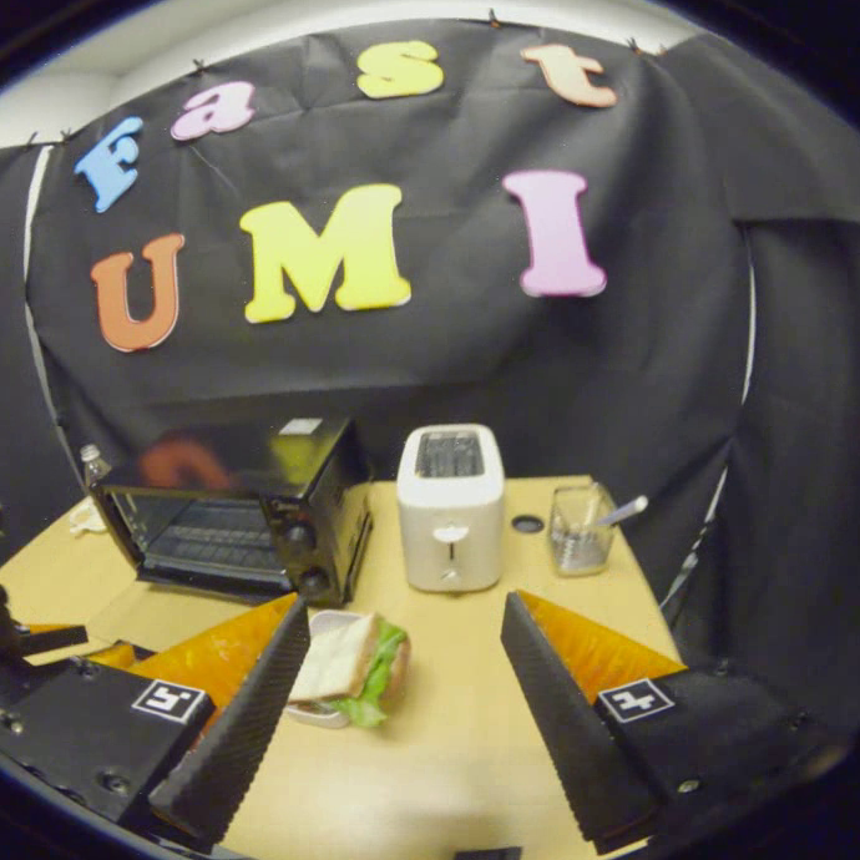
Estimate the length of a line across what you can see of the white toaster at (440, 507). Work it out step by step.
Actual size ≈ 10.7 cm
Edges: (399, 507), (501, 507)
Size in the image = 501 - 399 = 102 px
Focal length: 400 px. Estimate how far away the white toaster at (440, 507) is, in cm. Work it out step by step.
Distance from the camera = focal length · actual size / size in the image = 400 · 10.7 / 102 = 42.0 cm
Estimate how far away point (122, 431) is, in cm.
93.3
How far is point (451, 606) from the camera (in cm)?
42.6
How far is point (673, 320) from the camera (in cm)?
61.4
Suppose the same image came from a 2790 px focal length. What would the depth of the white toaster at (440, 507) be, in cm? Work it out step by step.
Distance from the camera = focal length · actual size / size in the image = 2790 · 10.7 / 102 = 292.7 cm
